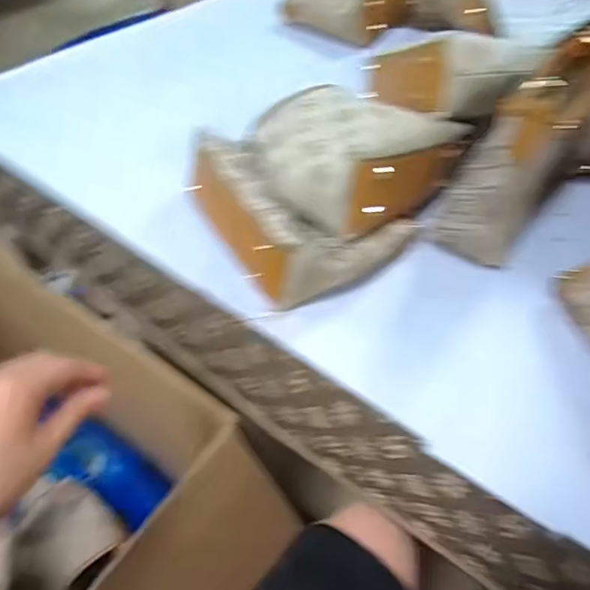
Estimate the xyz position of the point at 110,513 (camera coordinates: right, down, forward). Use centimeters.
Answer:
(-32.3, 38.3, 93.4)

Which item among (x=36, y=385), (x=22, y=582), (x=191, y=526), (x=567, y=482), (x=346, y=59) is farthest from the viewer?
(x=22, y=582)

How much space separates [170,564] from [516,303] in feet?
1.34

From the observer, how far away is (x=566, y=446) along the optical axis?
15.15 inches

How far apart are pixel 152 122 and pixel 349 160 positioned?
15.82 inches

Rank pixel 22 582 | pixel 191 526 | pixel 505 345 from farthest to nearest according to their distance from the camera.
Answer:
pixel 22 582 > pixel 191 526 > pixel 505 345

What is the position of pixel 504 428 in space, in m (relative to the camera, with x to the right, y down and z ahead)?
(0.165, 0.105, 0.404)

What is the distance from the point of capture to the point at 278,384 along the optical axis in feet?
1.50

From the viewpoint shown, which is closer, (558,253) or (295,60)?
(558,253)

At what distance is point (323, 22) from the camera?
2.609 feet

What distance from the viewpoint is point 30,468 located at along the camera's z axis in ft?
1.08

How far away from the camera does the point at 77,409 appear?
13.92 inches

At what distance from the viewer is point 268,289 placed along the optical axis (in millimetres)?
451

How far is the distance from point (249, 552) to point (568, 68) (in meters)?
0.58

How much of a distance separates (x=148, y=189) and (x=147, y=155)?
0.167 feet

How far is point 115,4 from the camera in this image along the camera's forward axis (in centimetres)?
207.5

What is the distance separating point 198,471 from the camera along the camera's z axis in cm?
53.6

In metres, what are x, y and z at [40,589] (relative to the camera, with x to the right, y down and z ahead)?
(-0.406, 0.471, 0.860)

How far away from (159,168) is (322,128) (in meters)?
0.32

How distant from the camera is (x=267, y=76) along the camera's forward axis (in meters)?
0.76

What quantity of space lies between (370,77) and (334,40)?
19.6 centimetres

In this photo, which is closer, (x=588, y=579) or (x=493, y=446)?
(x=588, y=579)

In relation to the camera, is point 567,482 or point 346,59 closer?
point 567,482
